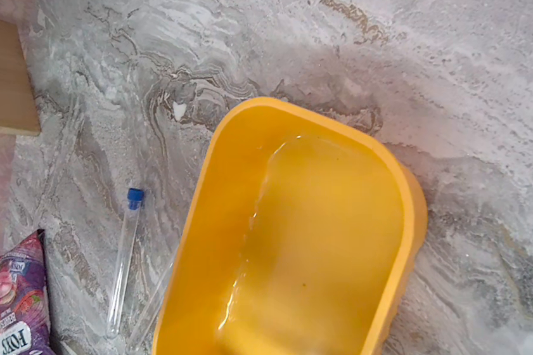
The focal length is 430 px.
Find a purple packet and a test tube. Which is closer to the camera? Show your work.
Purple packet: pixel (19, 269), depth ≈ 57.5 cm
Test tube: pixel (133, 193), depth ≈ 45.9 cm
Compare the depths: 45.9 < 57.5
Closer: test tube
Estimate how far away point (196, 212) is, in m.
0.326
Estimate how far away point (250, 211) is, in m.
0.365
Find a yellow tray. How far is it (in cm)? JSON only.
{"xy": [306, 222], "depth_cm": 33.8}
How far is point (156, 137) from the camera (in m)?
0.463
